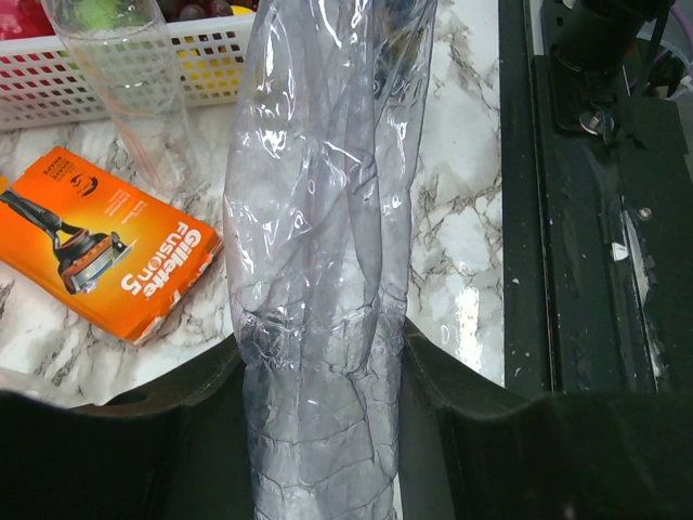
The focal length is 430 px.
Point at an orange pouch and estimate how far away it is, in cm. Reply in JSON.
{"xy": [119, 255], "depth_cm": 31.3}
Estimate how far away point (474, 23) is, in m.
0.46
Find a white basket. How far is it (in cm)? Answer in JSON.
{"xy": [44, 91], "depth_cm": 34.8}
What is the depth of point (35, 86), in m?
0.34
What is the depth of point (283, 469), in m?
0.10
